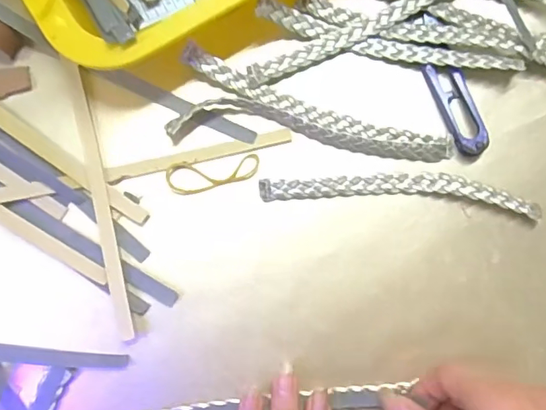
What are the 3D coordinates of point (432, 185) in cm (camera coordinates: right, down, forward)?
(9.7, -1.2, 30.4)

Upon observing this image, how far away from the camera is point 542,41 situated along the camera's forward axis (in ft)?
1.05

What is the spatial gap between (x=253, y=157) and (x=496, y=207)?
0.15 metres

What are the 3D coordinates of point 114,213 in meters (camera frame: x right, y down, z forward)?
(-0.090, 0.005, 0.294)

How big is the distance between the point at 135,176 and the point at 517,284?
0.778 ft

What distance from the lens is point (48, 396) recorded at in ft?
0.91

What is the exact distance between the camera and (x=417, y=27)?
0.32 m

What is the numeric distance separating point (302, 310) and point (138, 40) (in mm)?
172

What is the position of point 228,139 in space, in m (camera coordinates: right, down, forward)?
(-0.027, -0.039, 0.306)

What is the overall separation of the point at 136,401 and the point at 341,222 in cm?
15.2

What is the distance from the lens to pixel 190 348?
0.951 feet

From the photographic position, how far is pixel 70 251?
0.29m

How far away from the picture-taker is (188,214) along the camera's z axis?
0.30 meters

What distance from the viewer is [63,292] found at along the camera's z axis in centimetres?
29.0

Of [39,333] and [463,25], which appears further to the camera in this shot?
[463,25]

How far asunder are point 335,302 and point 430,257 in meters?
0.07

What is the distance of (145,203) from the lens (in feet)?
0.98

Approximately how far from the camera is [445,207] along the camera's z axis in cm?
30.7

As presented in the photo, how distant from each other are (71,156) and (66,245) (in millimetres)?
50

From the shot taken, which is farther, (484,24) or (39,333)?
(484,24)
